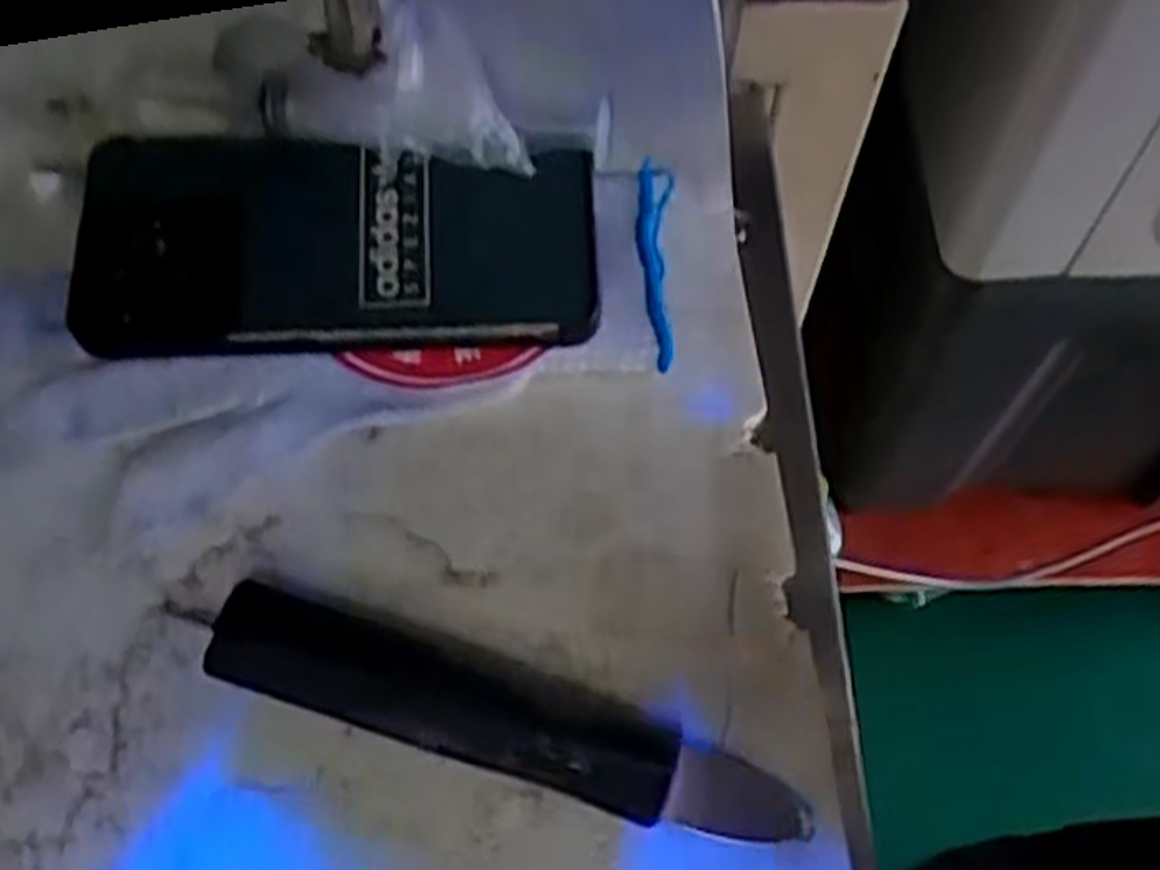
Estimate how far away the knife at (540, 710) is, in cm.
33.3
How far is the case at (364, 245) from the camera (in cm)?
38.7
